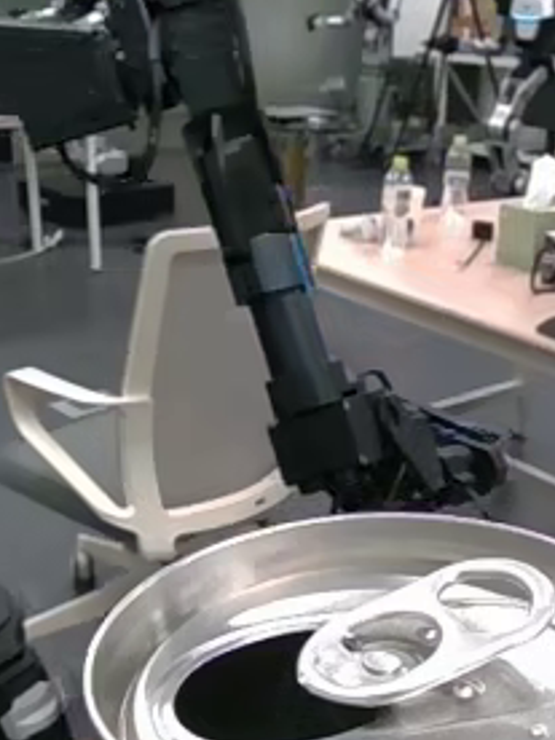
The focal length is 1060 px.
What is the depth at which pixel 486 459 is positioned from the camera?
2.215ft

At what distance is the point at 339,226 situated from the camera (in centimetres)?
256.3

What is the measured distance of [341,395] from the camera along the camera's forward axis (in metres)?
0.51

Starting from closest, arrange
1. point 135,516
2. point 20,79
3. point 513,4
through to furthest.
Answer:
point 20,79 → point 135,516 → point 513,4

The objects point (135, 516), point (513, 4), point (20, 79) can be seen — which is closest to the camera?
point (20, 79)

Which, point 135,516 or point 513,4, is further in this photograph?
point 513,4

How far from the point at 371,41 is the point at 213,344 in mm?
6361

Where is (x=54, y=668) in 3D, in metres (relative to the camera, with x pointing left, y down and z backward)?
(0.451, 0.613, -2.177)

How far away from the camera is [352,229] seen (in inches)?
99.50

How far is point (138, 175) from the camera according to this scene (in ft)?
19.70

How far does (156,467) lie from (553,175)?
108.3 cm

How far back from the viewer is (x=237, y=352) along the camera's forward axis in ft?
6.05

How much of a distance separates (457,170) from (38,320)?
2.20 meters

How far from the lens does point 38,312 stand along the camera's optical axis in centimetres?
451.6

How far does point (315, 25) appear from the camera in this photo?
8.03 m

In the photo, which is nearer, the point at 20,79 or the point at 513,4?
the point at 20,79

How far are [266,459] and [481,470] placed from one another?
133.9cm

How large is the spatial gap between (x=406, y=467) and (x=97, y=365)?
3444 millimetres

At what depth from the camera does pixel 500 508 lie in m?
2.89

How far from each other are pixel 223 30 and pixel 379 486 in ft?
0.77

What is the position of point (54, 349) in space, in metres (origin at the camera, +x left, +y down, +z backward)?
(0.822, -0.069, -4.079)

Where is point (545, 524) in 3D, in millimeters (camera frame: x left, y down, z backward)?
(-730, 420, -2792)

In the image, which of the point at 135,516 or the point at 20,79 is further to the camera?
the point at 135,516
